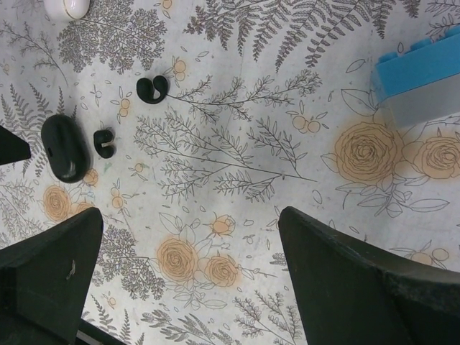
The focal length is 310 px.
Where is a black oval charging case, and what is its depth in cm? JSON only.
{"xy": [60, 132], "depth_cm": 28.7}
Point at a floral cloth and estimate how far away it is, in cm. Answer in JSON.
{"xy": [266, 136], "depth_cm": 23.2}
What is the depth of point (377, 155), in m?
0.203
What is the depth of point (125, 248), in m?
0.297
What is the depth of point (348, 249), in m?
0.090
